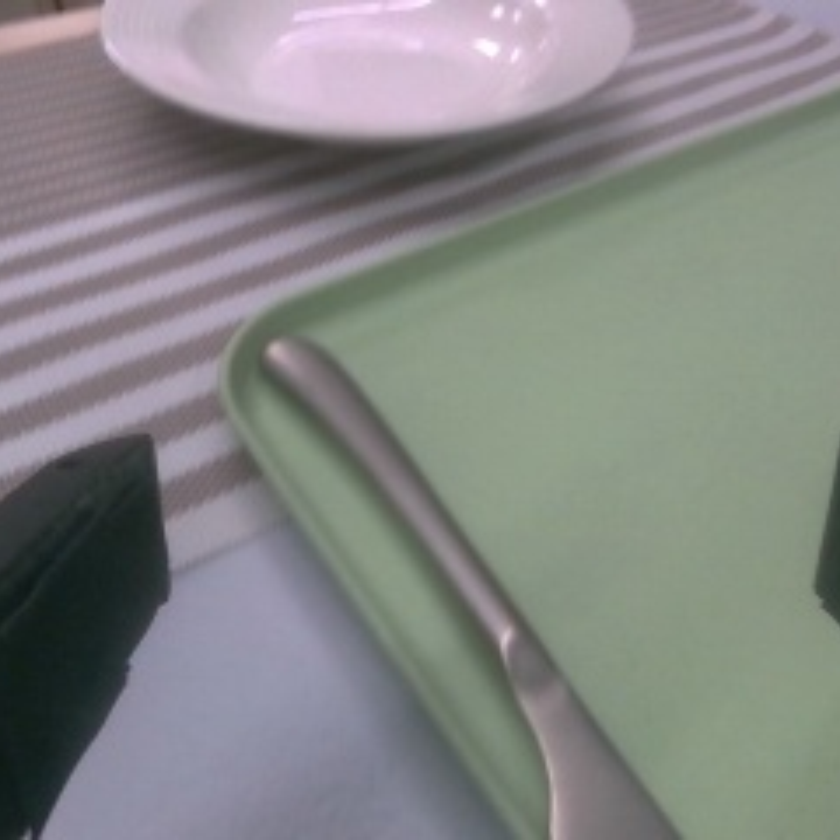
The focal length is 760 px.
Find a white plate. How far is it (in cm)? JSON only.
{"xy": [351, 71], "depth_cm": 33.3}
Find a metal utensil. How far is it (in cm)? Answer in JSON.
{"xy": [603, 806], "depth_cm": 14.4}
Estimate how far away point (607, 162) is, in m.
0.297
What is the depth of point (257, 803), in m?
0.144
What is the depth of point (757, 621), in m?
0.170
